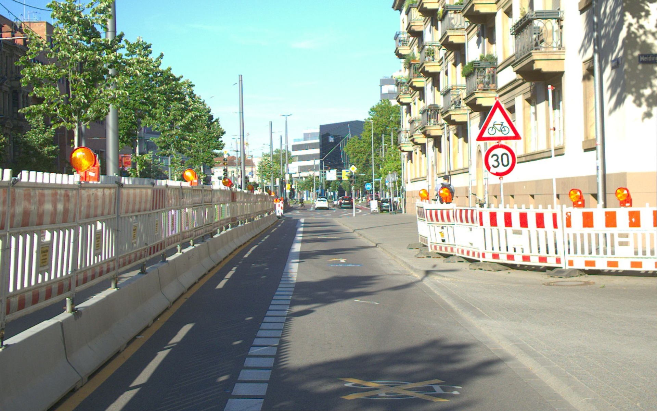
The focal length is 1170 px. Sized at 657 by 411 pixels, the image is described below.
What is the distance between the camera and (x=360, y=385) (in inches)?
370

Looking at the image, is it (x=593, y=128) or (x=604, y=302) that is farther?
(x=593, y=128)

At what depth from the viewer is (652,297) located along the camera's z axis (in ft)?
50.7

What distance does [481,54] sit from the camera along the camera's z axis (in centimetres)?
4659

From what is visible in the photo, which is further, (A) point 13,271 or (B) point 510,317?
(B) point 510,317

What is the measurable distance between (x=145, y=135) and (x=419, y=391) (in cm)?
2649

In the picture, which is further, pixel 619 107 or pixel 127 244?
pixel 619 107

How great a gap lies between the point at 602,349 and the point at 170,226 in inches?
261

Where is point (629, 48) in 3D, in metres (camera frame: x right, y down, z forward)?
(6.18, -3.09, 23.90)

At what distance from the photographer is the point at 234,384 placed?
30.9ft

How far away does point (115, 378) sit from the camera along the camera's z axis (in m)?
9.70

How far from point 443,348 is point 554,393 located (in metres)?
2.51

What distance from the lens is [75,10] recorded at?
2420 centimetres

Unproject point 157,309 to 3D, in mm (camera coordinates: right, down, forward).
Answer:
(-1921, 1226, 13345)

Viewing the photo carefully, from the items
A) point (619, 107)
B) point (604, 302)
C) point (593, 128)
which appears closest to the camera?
point (604, 302)

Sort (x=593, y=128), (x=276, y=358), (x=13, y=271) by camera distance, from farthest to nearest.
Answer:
(x=593, y=128) > (x=276, y=358) > (x=13, y=271)

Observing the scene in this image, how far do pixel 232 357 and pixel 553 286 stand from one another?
796cm

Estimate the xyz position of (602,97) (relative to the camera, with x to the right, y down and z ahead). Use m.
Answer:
(6.33, -2.37, 26.92)

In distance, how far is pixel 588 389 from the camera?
29.6 ft

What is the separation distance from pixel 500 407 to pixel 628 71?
16.7 m

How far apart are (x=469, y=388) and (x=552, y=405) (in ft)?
2.87

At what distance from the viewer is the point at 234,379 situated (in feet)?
31.4

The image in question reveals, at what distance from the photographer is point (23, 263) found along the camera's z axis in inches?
301
